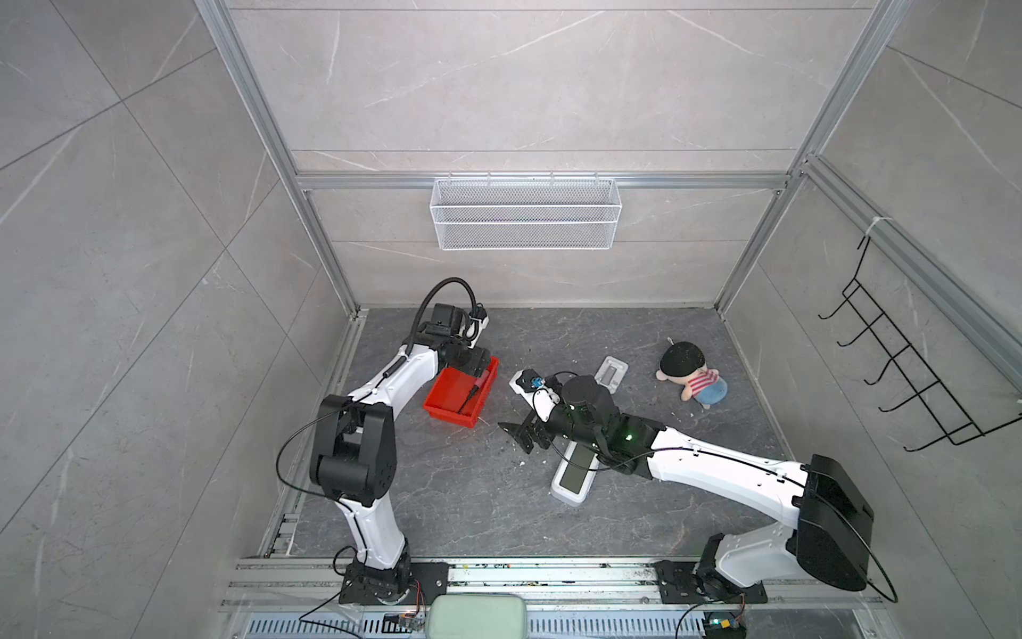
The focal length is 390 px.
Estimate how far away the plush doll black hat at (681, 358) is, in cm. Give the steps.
Physical size ≈ 11.0 cm
Edges: (660, 365), (702, 351)
Size in the image = √((702 - 660)² + (365 - 351)²) = 44 px
Distance from the camera = focal length · physical size / size in the image = 390 · 11.0 / 44 = 97.5 cm
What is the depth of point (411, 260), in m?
1.131
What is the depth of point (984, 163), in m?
0.573
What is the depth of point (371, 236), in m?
1.075
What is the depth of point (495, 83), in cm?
79.1
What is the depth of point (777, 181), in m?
0.954
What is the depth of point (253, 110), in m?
0.802
